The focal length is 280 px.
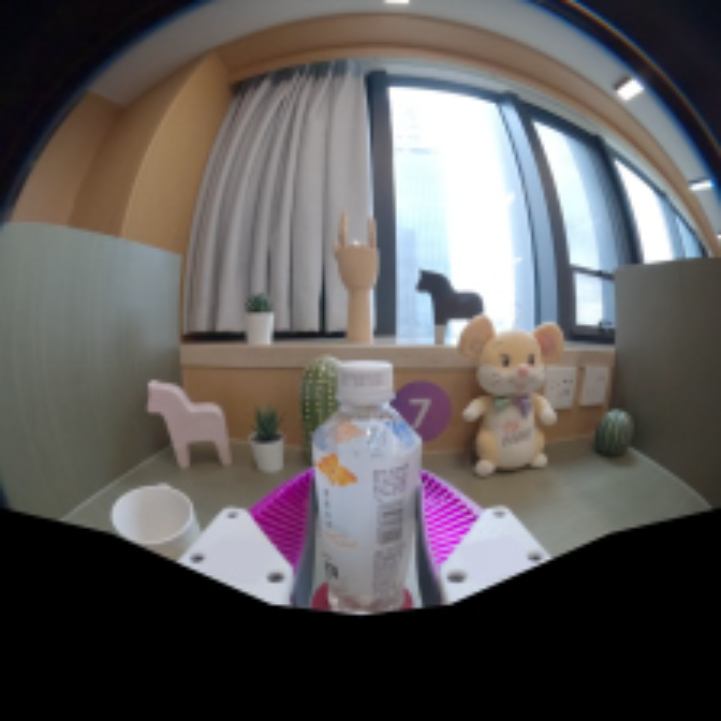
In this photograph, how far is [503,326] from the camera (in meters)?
1.119

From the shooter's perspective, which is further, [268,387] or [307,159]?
[307,159]

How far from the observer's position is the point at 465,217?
1046 mm

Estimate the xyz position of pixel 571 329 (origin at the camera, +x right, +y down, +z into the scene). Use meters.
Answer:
(0.906, -0.128, 0.959)

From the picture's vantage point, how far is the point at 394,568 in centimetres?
12.1

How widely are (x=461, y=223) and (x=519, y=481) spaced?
3.433 feet

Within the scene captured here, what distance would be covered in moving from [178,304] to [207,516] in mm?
437

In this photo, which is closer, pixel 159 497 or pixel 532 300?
pixel 159 497

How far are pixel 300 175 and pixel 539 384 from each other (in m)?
0.865

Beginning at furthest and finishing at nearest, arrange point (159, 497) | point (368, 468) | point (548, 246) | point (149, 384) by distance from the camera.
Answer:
point (548, 246) → point (149, 384) → point (159, 497) → point (368, 468)

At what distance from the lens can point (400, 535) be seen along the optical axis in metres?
0.117

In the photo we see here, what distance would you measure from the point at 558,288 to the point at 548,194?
1.477 ft

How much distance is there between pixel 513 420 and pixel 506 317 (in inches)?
34.11

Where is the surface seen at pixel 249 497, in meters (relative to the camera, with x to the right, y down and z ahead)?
(-0.161, 0.198, 0.347)

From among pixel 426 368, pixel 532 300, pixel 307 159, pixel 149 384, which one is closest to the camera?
pixel 149 384

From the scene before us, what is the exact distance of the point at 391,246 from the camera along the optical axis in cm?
94.2

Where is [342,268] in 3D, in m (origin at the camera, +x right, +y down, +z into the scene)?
(-0.039, -0.193, 0.580)

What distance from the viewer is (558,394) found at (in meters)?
0.471

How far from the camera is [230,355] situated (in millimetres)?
508

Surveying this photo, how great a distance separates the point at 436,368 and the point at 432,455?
0.164m

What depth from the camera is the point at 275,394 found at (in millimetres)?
513

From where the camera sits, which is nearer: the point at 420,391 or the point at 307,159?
the point at 420,391

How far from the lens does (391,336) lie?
0.987 metres
